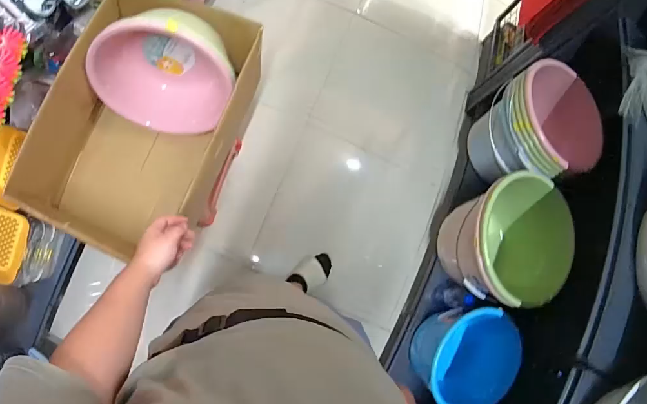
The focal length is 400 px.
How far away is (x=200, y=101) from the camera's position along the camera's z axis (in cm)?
94.6

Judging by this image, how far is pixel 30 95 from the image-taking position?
40.83 inches

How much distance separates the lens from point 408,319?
4.676ft

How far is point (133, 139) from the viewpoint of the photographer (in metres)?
0.980

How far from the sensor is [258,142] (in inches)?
61.08

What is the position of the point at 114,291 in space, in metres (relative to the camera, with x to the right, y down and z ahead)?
(-0.266, 0.116, 0.454)

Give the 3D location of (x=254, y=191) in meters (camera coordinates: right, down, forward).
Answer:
(-0.260, -0.040, 1.500)

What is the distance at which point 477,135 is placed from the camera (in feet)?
5.028

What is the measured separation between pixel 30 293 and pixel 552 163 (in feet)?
5.741

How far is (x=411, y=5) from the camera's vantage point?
193.3cm

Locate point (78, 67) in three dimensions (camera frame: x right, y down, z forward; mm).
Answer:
(-531, -317, 737)

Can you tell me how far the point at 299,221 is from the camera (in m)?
1.502

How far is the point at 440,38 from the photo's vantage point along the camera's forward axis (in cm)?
187.8
